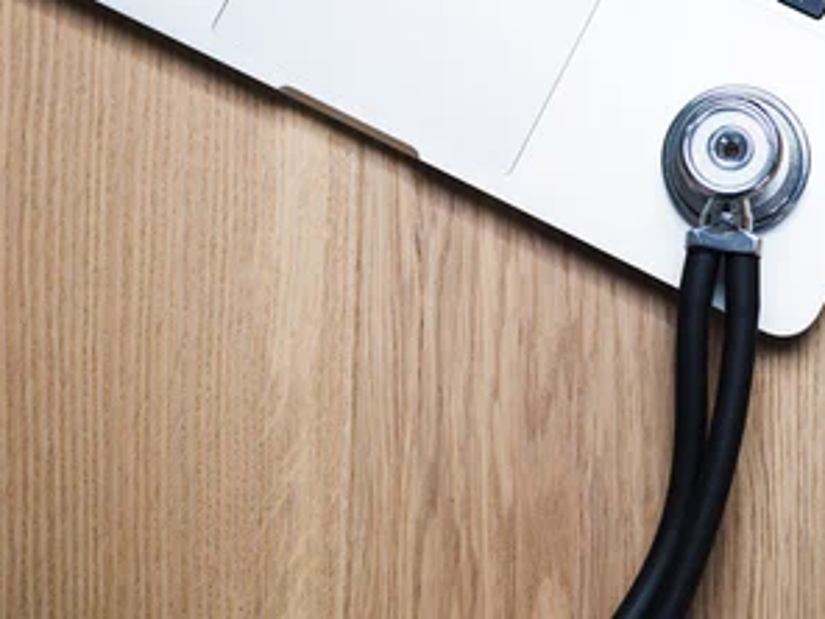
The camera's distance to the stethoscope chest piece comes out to 816 mm.
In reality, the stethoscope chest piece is 44 mm wide.
